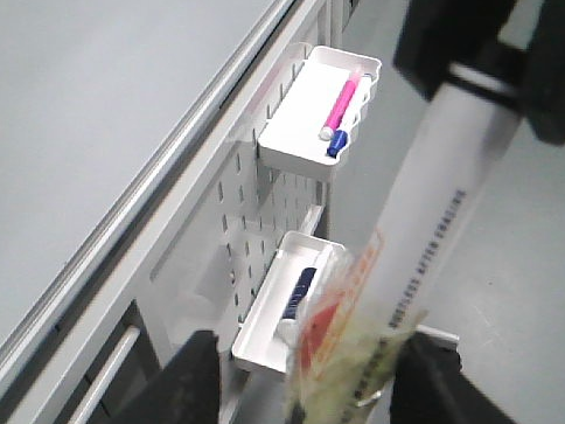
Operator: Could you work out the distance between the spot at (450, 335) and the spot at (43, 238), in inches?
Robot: Estimated: 41.4 inches.
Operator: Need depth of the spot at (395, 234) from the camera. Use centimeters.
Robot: Close to 9.6 centimeters.
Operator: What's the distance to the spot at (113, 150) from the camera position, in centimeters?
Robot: It's roughly 32.8 centimeters from the lens.
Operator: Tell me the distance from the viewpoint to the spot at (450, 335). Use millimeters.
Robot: Looks like 1199 millimeters.
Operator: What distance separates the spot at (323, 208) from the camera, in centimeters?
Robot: Approximately 93.1 centimeters.
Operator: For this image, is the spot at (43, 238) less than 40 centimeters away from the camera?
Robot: yes
